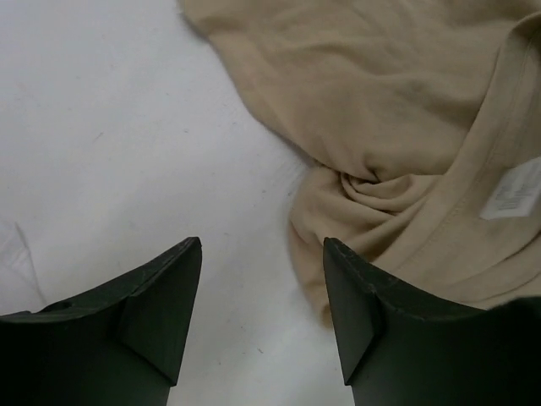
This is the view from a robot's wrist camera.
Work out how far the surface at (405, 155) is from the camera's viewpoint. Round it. about 19 cm
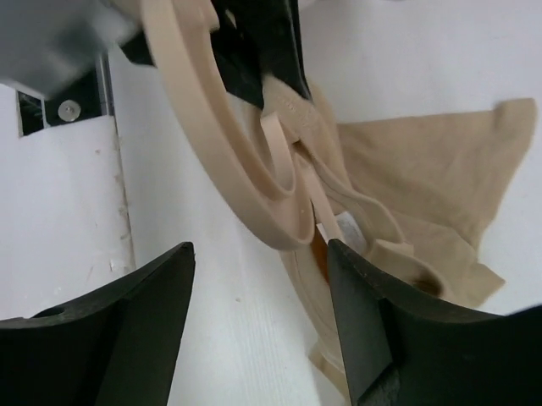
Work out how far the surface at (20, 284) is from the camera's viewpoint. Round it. about 40 cm
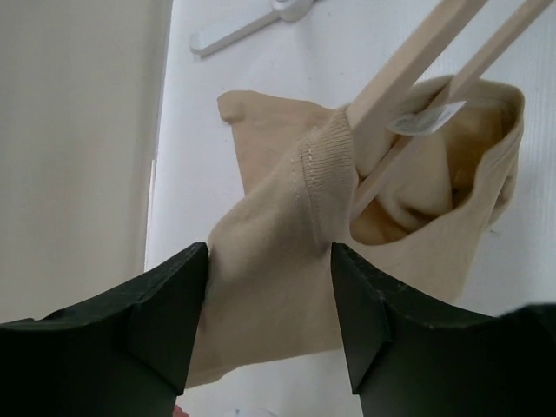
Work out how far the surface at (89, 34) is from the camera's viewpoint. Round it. about 53 cm
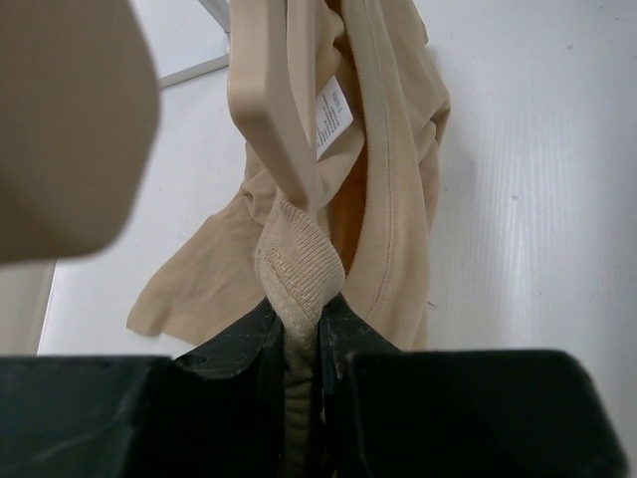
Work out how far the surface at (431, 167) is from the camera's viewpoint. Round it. about 32 cm
